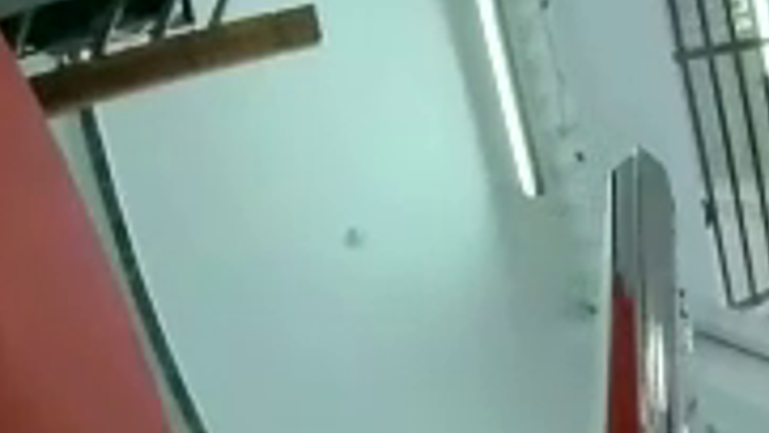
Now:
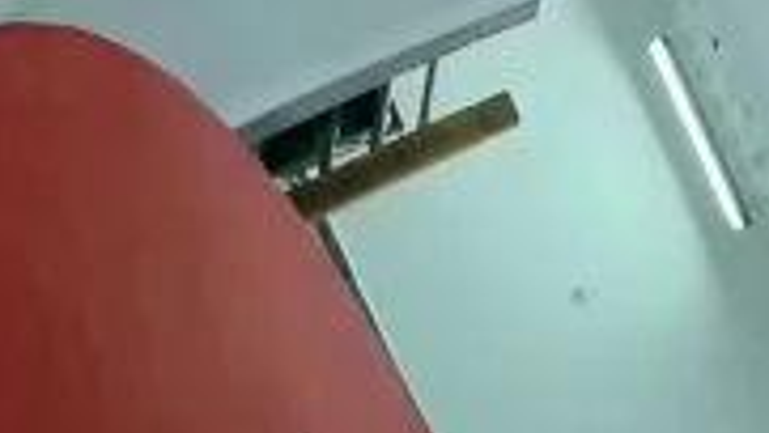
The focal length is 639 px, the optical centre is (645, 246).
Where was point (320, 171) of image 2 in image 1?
[92, 54]
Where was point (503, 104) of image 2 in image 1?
[306, 18]
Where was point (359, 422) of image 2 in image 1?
[70, 363]
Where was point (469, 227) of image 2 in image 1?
[247, 144]
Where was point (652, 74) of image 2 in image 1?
[472, 21]
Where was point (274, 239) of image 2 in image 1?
[1, 135]
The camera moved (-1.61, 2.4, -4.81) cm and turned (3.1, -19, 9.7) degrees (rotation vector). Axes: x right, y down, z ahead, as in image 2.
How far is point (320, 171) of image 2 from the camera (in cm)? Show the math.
Match in image 1: (92, 54)
Lens distortion: too large to triangulate
Estimated depth ≈ 243.3 cm
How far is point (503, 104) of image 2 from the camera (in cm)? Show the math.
Match in image 1: (306, 18)
Lens distortion: too large to triangulate
Estimated depth ≈ 256.3 cm
